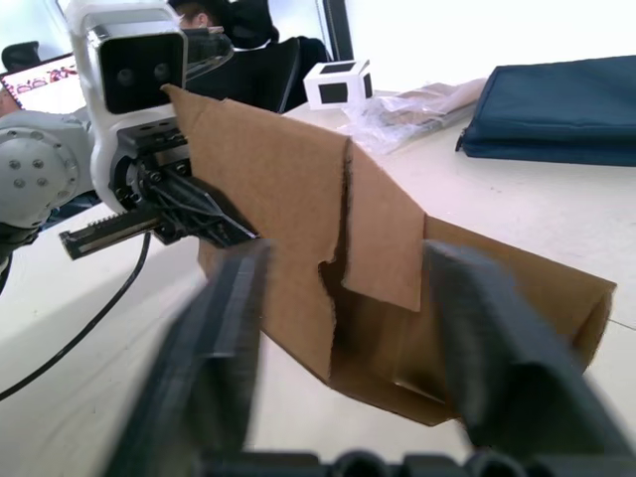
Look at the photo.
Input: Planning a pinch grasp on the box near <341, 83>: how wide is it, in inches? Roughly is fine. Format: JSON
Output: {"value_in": 5}
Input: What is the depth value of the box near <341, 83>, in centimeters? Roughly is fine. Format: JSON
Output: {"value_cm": 75}
